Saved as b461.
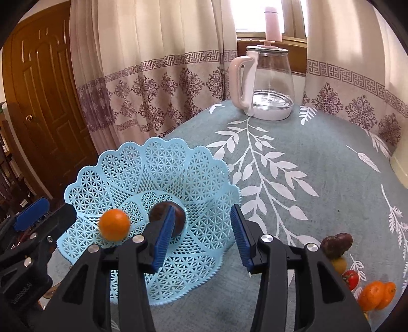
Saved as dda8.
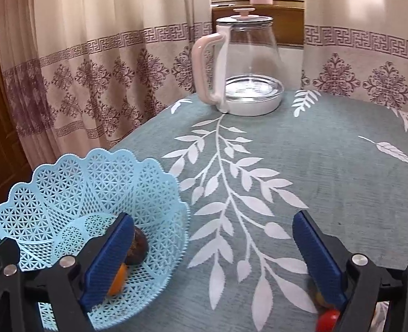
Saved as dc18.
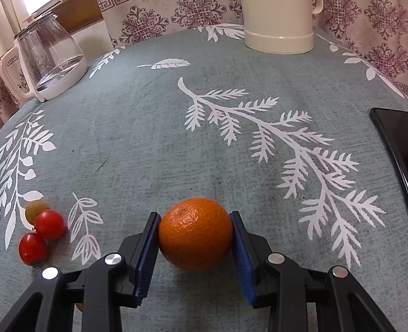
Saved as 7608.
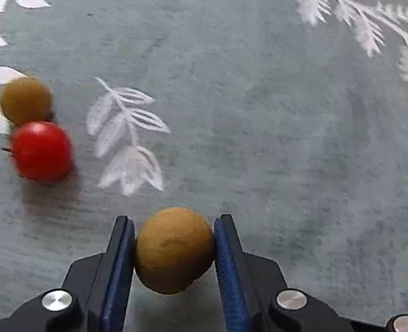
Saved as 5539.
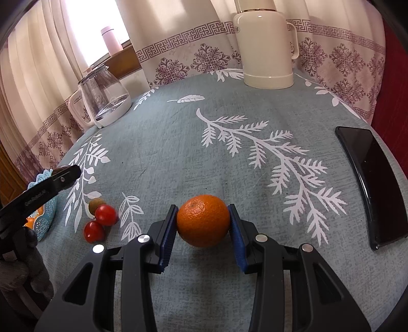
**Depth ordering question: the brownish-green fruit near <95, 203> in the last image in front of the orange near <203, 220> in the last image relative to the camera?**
no

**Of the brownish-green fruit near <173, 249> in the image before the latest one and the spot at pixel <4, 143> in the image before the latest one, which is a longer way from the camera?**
the spot at pixel <4, 143> in the image before the latest one

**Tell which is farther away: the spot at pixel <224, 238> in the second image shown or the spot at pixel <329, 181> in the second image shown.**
the spot at pixel <329, 181> in the second image shown

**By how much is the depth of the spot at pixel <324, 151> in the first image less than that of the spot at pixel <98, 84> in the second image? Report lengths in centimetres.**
48.1 cm

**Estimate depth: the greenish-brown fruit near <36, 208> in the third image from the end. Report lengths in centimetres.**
15.0 cm

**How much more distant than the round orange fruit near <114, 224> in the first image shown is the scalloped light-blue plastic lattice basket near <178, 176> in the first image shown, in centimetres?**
8.2 cm

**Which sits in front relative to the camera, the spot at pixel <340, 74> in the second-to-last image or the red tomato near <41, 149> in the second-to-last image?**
the red tomato near <41, 149> in the second-to-last image

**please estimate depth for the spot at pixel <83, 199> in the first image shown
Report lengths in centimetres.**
16.6 cm

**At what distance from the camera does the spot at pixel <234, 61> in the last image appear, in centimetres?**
44.8 cm

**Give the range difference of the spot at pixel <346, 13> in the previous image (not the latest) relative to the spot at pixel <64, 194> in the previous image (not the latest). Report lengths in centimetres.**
6.1 cm

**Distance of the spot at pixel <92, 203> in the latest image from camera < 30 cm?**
yes

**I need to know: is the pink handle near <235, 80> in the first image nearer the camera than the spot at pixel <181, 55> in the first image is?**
yes

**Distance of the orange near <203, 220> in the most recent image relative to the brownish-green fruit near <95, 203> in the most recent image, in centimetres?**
15.5 cm

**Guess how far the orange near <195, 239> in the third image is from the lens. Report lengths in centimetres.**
9.4 cm

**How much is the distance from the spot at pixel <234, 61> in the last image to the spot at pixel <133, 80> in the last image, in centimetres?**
42.7 cm

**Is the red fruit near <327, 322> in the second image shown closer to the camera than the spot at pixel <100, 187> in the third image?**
yes

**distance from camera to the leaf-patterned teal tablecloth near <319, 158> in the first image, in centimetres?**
23.8 cm

